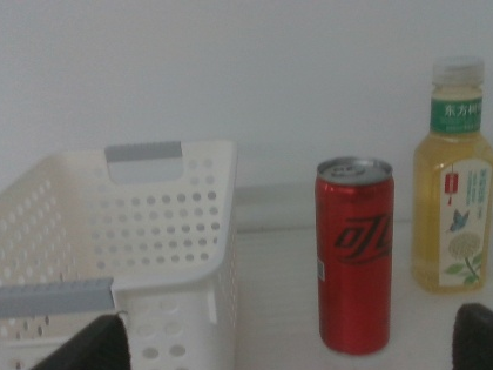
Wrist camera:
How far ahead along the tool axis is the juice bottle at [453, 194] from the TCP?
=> Around 33 cm to go.
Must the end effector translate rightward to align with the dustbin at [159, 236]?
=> No
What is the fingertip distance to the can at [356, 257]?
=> 27 cm away.
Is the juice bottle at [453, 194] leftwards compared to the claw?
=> No
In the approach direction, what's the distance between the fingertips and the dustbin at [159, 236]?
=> Approx. 39 cm.
